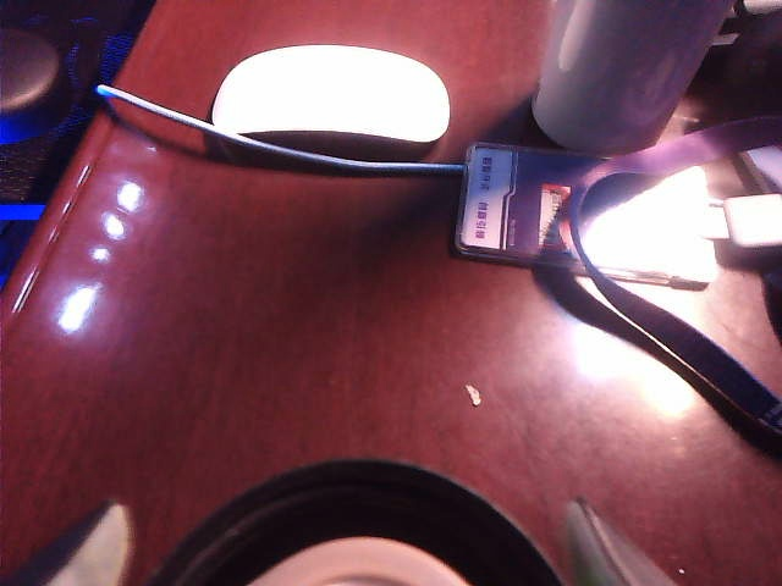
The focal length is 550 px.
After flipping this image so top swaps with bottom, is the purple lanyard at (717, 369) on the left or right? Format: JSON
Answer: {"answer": "right"}
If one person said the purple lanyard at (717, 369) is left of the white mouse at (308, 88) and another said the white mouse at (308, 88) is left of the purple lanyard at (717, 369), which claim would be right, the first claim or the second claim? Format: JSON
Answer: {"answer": "the second claim"}
